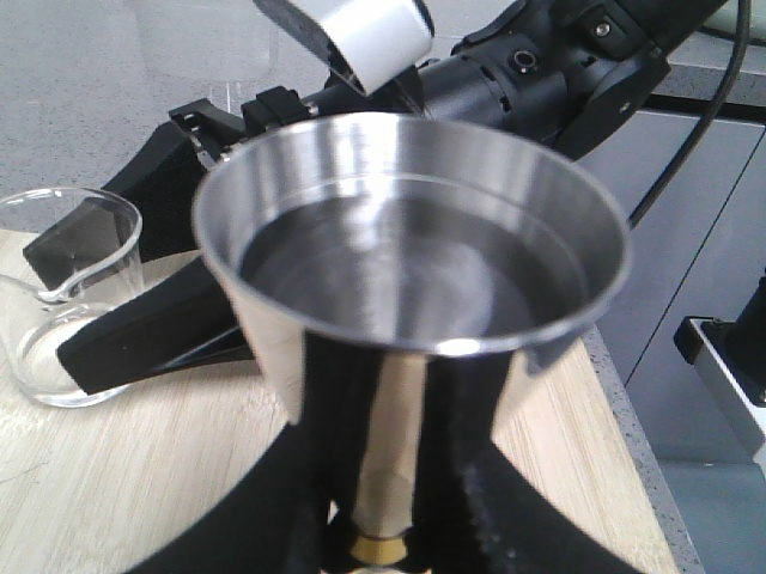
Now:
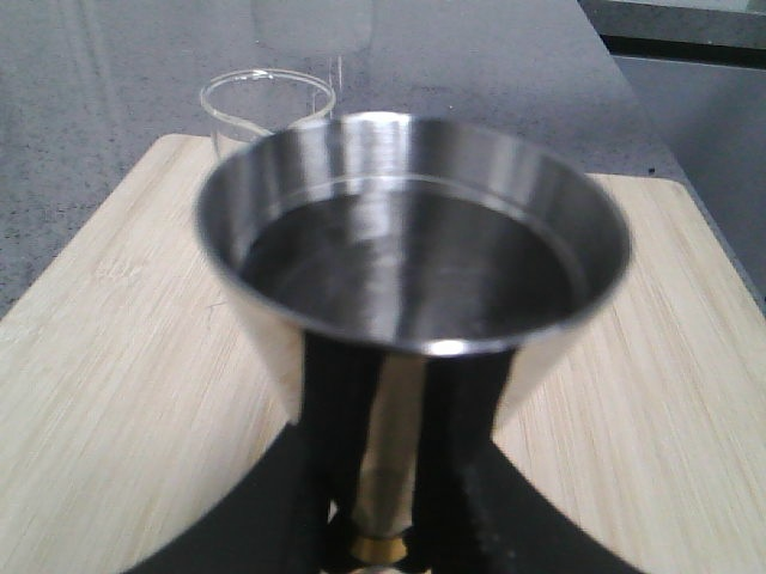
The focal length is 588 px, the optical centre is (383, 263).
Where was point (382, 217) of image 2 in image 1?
moved
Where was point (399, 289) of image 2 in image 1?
moved
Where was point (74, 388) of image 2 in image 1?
out of view
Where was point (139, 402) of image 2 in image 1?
out of view
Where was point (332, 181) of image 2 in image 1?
moved
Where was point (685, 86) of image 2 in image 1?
hidden
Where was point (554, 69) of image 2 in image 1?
hidden
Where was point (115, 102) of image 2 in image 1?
out of view
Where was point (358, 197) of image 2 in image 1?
moved
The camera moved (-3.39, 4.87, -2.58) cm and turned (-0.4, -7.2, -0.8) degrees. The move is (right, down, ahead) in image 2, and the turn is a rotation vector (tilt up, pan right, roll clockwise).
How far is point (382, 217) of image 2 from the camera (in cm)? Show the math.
In image 1: it moved, so can't triangulate
Depth ≈ 10.7 cm
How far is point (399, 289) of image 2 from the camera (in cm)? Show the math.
In image 1: it moved, so can't triangulate
Depth ≈ 10.9 cm
